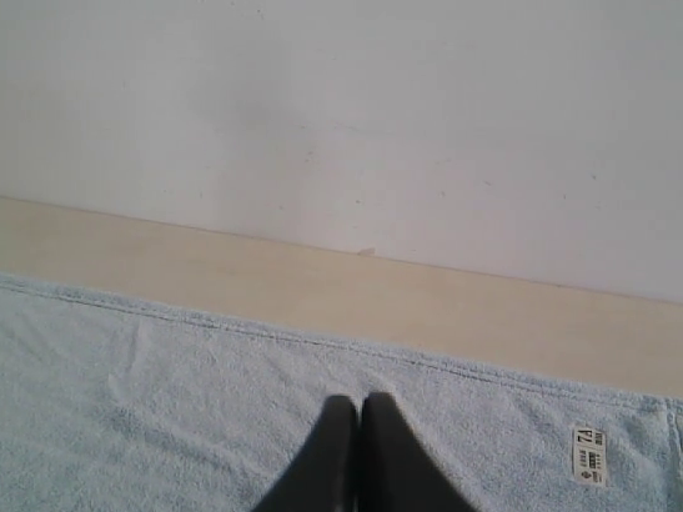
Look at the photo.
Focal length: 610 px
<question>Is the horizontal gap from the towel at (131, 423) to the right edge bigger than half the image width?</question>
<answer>yes</answer>
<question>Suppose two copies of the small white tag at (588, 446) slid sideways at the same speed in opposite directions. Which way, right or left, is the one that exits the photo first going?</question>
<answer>right</answer>
